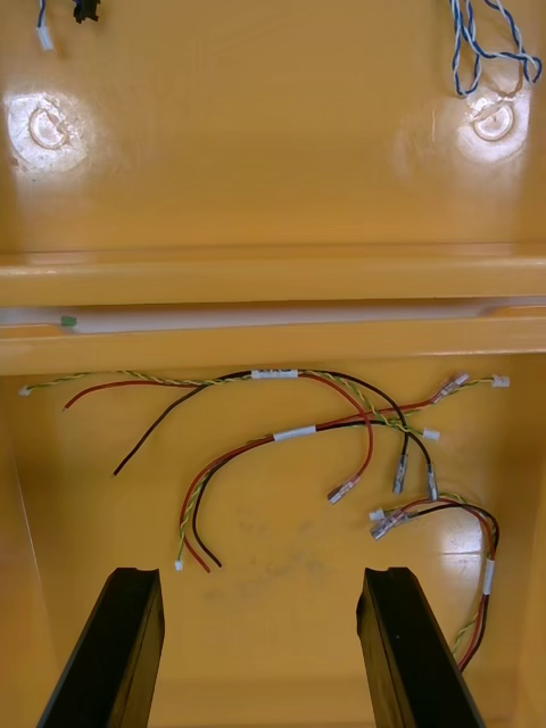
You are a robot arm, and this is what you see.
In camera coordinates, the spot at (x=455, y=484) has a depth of 10 inches.
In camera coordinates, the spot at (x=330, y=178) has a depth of 8 inches.
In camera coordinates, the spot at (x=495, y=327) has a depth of 7 inches.
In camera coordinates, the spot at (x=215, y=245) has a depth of 9 inches.
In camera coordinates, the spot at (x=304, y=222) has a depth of 8 inches.
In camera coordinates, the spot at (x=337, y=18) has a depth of 8 inches.
